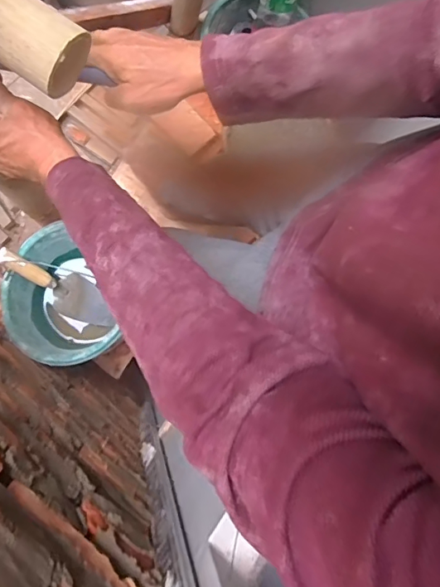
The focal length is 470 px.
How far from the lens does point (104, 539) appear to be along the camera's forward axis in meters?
0.556

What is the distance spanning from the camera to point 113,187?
15.12 inches

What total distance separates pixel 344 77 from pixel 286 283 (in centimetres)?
20.6

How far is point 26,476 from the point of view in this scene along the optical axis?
524mm

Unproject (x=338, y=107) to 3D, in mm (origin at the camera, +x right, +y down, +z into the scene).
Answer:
(100, -163, 398)

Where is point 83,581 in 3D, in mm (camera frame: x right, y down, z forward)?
(-123, 228, 459)

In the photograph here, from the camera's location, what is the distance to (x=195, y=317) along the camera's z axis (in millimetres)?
333

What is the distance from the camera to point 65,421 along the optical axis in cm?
75.2

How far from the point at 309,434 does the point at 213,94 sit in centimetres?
26.5

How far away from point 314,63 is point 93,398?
33.03 inches

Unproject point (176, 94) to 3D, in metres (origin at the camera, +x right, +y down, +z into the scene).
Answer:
(-0.036, -0.172, 0.374)

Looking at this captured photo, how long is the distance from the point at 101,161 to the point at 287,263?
135.2 cm

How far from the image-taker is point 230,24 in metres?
1.081

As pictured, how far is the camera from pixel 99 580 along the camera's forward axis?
1.586 ft

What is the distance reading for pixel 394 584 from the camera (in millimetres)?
211

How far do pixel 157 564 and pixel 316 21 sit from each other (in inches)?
22.60

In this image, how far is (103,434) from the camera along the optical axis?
2.810ft

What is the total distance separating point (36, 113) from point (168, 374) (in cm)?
24.1
